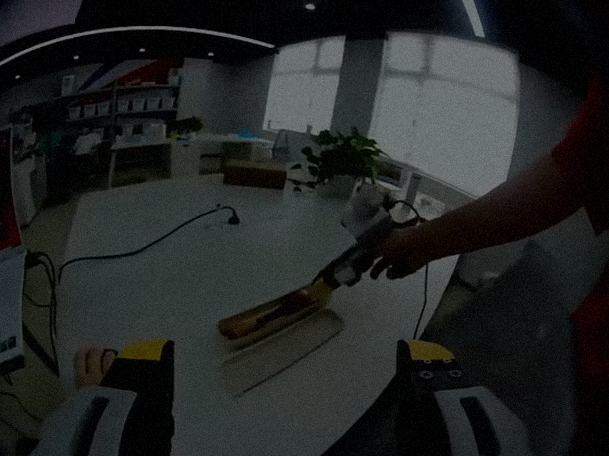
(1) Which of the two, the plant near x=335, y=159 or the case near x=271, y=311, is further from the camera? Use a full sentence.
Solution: Out of the plant near x=335, y=159 and the case near x=271, y=311, the one further from the camera is the plant.
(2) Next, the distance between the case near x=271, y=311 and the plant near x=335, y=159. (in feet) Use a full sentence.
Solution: Between the case near x=271, y=311 and the plant near x=335, y=159, the distance is 2.9ft.
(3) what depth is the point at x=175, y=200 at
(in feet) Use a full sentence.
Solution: The distance between the lens and the point at x=175, y=200 is 2.5ft.
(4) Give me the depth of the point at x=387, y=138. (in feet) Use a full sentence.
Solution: Looking through the camera, the point at x=387, y=138 is about 8.5ft away.
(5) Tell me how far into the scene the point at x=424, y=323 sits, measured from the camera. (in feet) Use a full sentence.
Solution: In this image, the depth of the point at x=424, y=323 is roughly 1.4ft.
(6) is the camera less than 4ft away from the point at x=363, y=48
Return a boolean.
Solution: False
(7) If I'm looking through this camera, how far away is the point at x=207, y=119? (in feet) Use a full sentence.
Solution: Looking through the camera, the point at x=207, y=119 is about 16.8ft away.
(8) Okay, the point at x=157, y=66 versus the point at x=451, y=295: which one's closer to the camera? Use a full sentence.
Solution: Comparing the point at x=157, y=66 and the point at x=451, y=295, the smaller distance from the camera belongs to the point at x=451, y=295.
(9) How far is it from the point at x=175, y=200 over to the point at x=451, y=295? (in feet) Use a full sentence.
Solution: From the point at x=175, y=200 to the point at x=451, y=295 it is 6.6ft.
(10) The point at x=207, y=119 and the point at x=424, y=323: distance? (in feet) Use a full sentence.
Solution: Taking depth into account, the point at x=207, y=119 and the point at x=424, y=323 are 20.4ft apart.
